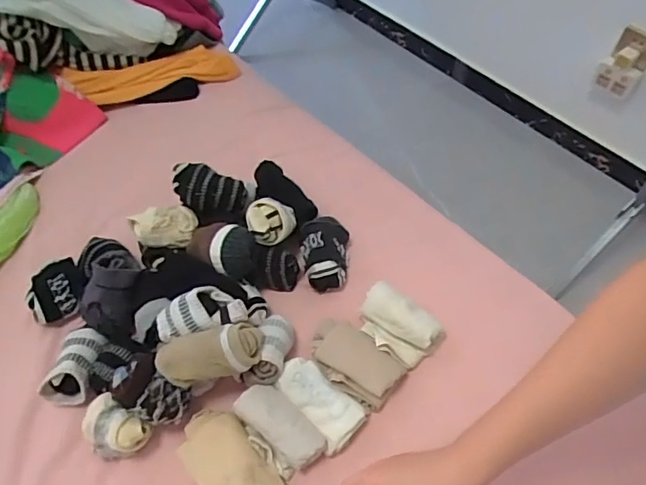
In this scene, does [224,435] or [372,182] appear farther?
[372,182]

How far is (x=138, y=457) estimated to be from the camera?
55.0cm

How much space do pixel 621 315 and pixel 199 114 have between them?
0.684m

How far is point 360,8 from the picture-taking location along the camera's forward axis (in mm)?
1875

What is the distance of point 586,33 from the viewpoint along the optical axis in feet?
4.090

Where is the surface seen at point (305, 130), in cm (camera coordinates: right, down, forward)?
(-2.8, -18.2, 81.7)

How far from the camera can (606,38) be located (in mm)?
1252

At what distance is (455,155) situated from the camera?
1.650 metres

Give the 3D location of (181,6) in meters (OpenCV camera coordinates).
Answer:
(-0.255, -0.426, 0.912)

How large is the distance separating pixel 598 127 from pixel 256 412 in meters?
1.261

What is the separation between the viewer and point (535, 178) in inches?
62.02

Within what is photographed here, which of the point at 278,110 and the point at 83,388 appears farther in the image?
the point at 278,110

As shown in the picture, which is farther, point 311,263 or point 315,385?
point 311,263

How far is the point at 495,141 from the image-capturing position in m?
1.641

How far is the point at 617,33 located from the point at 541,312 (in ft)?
3.072

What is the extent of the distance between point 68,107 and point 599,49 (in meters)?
1.234

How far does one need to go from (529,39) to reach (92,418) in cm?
122.7

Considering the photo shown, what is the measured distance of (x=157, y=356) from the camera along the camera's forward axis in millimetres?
524

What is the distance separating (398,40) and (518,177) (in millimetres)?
675

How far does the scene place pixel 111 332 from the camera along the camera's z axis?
60.6 cm

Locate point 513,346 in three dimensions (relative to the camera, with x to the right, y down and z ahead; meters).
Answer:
(0.264, 0.145, 0.699)

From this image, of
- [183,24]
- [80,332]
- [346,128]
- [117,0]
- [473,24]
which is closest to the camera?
[80,332]

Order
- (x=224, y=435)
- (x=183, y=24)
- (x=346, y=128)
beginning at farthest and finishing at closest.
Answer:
(x=346, y=128), (x=183, y=24), (x=224, y=435)
